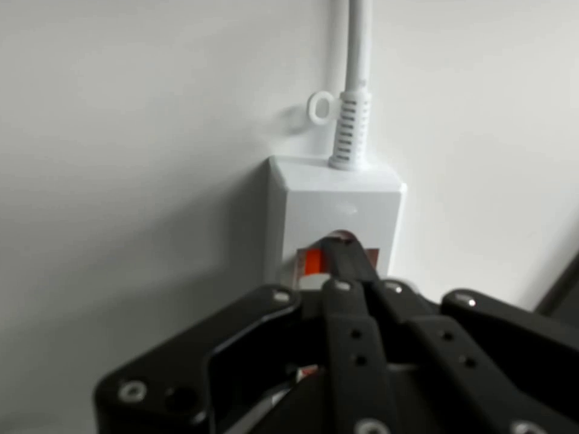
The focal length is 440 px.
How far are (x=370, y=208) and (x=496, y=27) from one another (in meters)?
0.09

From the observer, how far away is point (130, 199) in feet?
0.63

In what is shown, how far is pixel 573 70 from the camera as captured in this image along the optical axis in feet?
0.66

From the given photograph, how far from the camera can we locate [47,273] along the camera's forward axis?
0.20 m

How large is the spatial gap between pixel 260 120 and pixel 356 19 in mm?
54

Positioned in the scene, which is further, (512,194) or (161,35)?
(512,194)

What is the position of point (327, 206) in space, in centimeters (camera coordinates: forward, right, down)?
(16.9, 1.4, -0.4)

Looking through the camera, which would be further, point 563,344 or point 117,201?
point 117,201

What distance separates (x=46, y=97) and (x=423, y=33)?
0.504 ft

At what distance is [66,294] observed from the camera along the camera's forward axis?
20.8 cm

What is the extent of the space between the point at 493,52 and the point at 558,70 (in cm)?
3.3

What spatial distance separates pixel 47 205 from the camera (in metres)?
0.19

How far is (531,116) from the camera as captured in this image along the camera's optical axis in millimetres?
207

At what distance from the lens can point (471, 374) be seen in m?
0.09

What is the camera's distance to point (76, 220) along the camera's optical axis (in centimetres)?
19.3

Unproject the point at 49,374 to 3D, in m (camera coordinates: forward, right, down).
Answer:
(0.226, -0.127, 0.083)

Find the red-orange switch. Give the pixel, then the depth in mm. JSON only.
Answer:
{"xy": [313, 263], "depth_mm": 178}

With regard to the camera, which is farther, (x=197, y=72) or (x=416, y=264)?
(x=416, y=264)
